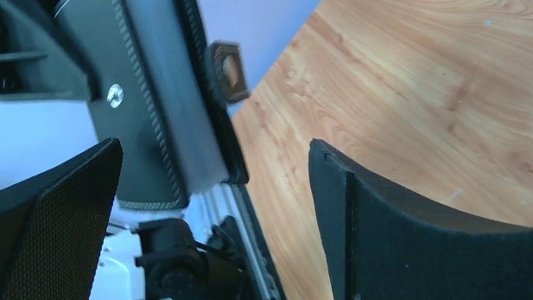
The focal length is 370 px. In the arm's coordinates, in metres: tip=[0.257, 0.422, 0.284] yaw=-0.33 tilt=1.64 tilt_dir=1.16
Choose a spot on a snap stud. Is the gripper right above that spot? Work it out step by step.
Snap stud: pixel (115, 97)
Going straight down, the gripper lands at: (503, 297)
Offset right in the image ≈ -0.021 m
Offset up in the image ≈ 0.021 m
Image right, in the arm's axes = (cos(yaw), sin(yaw)) = (cos(-0.33), sin(-0.33)) = (0.946, -0.324)
Image up, in the arm's axes = (-sin(yaw), cos(yaw)) = (0.324, 0.946)
Move = offset right × image right + offset up × image up = -0.021 × (0.946, -0.324) + 0.021 × (0.324, 0.946) = (-0.013, 0.027) m
New position = tip + move = (0.257, 0.422) + (-0.013, 0.027) = (0.244, 0.449) m
Length of the move = √((-0.013)² + 0.027²) = 0.030 m
Lined up (within 0.02 m)? 0.030 ≥ 0.02, so no
